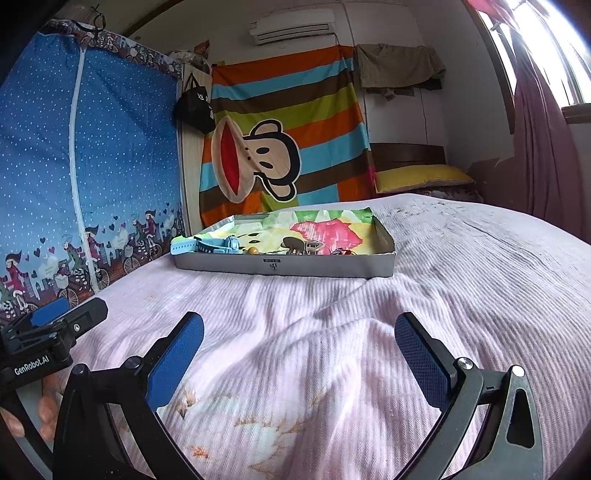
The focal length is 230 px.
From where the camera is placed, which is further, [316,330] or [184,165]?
[184,165]

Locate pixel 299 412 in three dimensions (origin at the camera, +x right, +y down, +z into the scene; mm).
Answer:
(2, 99, 112)

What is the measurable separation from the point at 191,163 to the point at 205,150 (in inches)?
7.55

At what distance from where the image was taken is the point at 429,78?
4.081 ft

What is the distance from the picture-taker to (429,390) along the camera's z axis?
6.5 cm

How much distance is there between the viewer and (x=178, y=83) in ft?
3.53

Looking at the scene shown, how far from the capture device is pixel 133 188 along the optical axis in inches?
32.98

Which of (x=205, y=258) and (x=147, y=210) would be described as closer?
(x=205, y=258)

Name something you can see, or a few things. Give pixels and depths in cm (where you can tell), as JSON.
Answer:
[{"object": "brown clip", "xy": [291, 244], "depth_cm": 31.5}, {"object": "small amber bead", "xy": [252, 251]}, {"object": "blue watch", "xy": [212, 244], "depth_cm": 35.0}]

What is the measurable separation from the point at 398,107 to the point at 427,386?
6.668 ft

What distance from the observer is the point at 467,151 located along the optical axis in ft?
3.86

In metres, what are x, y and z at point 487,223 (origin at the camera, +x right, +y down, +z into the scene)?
(0.363, -0.048, 0.319)

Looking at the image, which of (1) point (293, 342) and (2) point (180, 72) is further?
(2) point (180, 72)

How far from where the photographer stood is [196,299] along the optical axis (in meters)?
0.26

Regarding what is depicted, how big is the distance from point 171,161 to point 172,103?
42.0 cm

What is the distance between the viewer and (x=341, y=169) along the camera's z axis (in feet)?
5.03

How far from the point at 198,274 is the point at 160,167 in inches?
40.74

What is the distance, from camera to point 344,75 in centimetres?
144.4
